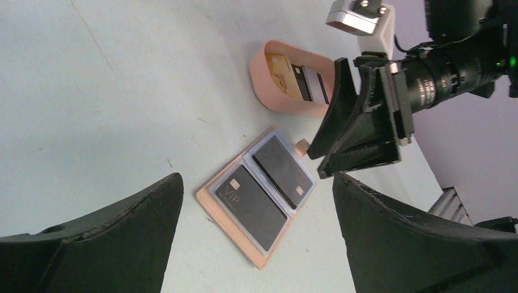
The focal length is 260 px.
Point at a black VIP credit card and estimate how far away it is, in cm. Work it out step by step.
Pixel: (242, 195)
Edge pixels: (228, 178), (277, 236)
Span in pixels = sqrt((277 - 228)**2 + (236 - 178)**2) = 76 px
Actual span ~ 8.5 cm
Distance from the camera = focal length * actual span / span in pixels = 260 * 8.5 / 76 = 29.1 cm
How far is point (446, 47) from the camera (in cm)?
25.3
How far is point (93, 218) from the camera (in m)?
0.085
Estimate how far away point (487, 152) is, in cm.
62.2
